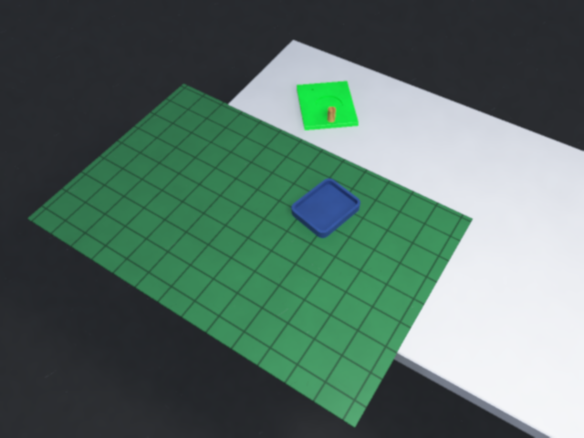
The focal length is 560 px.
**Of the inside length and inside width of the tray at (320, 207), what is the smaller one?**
2.7 inches

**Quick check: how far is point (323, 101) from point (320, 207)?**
9.9 inches

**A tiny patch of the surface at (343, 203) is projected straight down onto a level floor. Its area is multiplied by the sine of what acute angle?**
90°

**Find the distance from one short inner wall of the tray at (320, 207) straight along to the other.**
3.3 inches

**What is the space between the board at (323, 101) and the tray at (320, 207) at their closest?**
5.2 inches

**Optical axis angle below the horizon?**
54°

